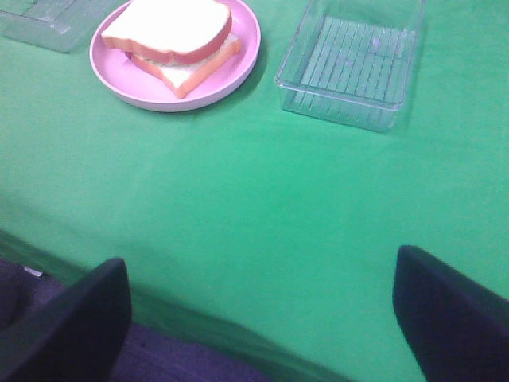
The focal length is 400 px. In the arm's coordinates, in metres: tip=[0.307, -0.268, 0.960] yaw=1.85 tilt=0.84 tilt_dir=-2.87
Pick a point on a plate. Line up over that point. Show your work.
Plate: pixel (133, 85)
Going straight down, the gripper lands at: (250, 360)
Error right in the image ≈ -0.140 m
Error up in the image ≈ 0.299 m
Image right, in the arm's axes = (cos(yaw), sin(yaw)) = (cos(1.85), sin(1.85)) = (-0.276, 0.961)
Image up, in the arm's axes = (-sin(yaw), cos(yaw)) = (-0.961, -0.276)
Move = error right × image right + error up × image up = -0.140 × (-0.276, 0.961) + 0.299 × (-0.961, -0.276) = (-0.249, -0.217) m
Goal = tip + move = (0.307, -0.268) + (-0.249, -0.217) = (0.058, -0.485) m
Distance to move = √((-0.249)² + (-0.217)²) = 0.330 m
Already lined up (within 0.02 m)? 0.330 ≥ 0.02, so no
